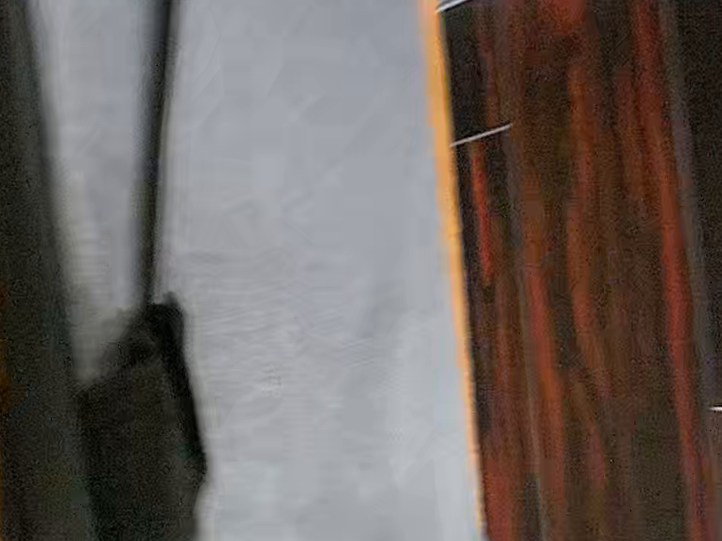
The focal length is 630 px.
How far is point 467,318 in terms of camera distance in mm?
601

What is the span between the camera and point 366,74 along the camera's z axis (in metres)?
0.285

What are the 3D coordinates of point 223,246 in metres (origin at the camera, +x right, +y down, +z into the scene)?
(-0.038, -0.006, 0.174)

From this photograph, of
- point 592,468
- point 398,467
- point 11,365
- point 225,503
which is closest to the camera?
point 11,365

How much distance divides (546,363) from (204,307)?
1.481ft

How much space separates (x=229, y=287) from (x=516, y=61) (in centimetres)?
49.0

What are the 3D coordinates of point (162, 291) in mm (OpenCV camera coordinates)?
(-48, 4, 151)

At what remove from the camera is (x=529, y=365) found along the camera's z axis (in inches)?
22.66

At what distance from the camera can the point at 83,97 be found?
14.2 centimetres

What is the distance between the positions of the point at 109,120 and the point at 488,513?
509mm

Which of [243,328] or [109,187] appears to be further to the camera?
[243,328]

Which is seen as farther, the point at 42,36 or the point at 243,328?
the point at 243,328

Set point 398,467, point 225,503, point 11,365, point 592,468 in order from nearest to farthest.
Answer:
point 11,365 → point 225,503 → point 398,467 → point 592,468

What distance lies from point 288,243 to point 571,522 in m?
0.432

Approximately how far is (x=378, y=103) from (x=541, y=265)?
1.071 ft

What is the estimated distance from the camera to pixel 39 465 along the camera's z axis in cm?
12.1

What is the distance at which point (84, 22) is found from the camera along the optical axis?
0.476ft

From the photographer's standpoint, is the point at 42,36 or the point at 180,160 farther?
the point at 180,160

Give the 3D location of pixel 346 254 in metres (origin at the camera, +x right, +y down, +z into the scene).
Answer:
(-0.007, -0.005, 0.242)

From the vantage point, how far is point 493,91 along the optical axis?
0.614 meters

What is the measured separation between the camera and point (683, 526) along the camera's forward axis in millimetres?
520

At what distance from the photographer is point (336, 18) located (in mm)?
265

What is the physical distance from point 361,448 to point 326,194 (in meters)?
0.085
